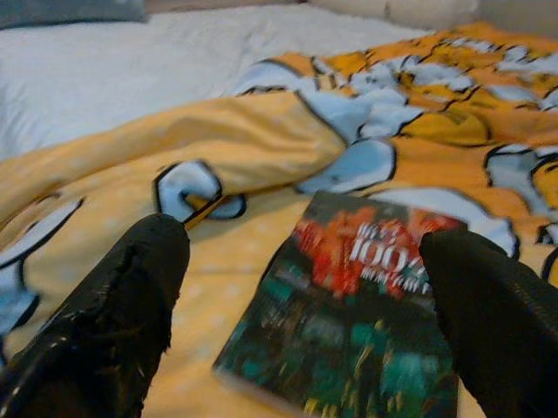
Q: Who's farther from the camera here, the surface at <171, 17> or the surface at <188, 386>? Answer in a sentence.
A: The surface at <171, 17> is farther.
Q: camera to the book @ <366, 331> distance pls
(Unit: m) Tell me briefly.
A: Roughly 0.24 m from the viewpoint.
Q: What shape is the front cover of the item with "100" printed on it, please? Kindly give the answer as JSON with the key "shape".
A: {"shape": "rectangular"}
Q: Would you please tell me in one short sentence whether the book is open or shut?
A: The book is shut.
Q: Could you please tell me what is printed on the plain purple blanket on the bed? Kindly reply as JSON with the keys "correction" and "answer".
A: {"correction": "The blanket is not plain purple; it is yellow and orange with a pattern.", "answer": "It has white or pale blue cartoon-like shapes with dark outlines."}
